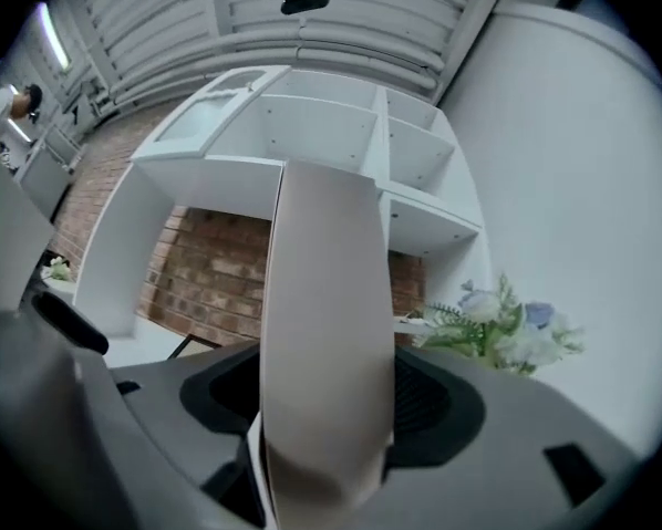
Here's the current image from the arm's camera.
* **range to the point at 376,183 (cm):** 31.1
* **measured depth of the box at 329,344 (cm):** 6.4
* **the box at 329,344 ↔ the point at 358,142 distance (cm):** 64.7
* **distance from camera to the point at 358,142 (cm):** 50.5
